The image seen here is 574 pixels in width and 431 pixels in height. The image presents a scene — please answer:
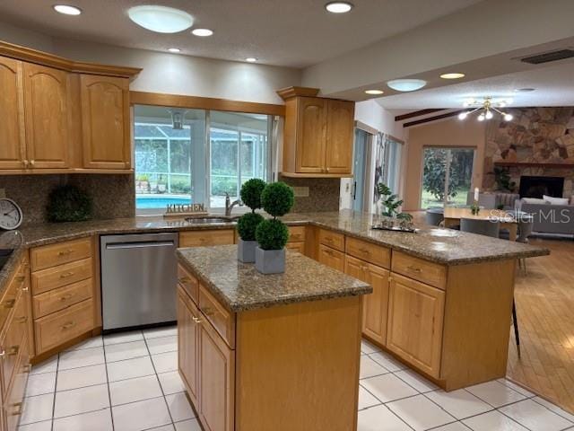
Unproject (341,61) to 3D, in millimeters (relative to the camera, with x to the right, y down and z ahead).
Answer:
(497, -1409, 3861)

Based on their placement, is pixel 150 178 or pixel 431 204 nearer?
pixel 150 178

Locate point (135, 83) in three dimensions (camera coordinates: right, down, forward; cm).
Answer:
(-137, -119, 381)

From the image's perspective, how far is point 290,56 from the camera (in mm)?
3914

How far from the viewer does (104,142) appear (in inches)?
139

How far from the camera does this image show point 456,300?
2641 mm

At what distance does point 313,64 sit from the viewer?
424cm

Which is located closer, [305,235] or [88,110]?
[88,110]

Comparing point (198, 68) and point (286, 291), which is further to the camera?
point (198, 68)

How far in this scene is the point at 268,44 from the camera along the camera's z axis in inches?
138

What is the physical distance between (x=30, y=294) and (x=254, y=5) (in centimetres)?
239

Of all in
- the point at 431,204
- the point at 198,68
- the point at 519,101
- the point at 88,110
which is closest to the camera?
the point at 88,110

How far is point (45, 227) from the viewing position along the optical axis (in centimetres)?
334

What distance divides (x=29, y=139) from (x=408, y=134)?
10572mm

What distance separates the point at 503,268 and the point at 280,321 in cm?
175

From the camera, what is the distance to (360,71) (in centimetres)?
360

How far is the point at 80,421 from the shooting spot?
2.34 m

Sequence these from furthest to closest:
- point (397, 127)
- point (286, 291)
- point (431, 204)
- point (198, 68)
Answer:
point (431, 204), point (397, 127), point (198, 68), point (286, 291)

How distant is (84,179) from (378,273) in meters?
2.71

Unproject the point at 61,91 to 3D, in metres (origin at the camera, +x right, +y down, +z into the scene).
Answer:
(-1.75, -0.96, 3.27)

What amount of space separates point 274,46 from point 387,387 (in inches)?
110

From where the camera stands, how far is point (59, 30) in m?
3.28

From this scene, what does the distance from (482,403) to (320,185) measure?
279 centimetres
